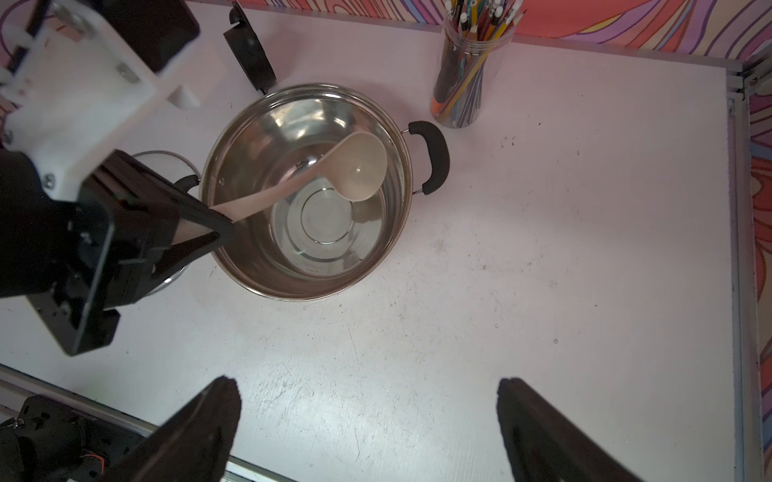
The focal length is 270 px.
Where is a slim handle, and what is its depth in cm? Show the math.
Pixel: (422, 127)
Endpoints: (423, 121), (439, 187)
Span in pixels = sqrt((439 - 423)^2 + (187 - 121)^2) = 68 px
Real span: about 7.8 cm
Distance from the camera = focal length * real span / span in pixels = 270 * 7.8 / 68 = 31.0 cm
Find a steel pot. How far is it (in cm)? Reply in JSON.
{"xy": [312, 245], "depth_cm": 43.8}
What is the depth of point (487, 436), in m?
0.36
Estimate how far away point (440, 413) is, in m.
0.37
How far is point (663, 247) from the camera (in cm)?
38.5
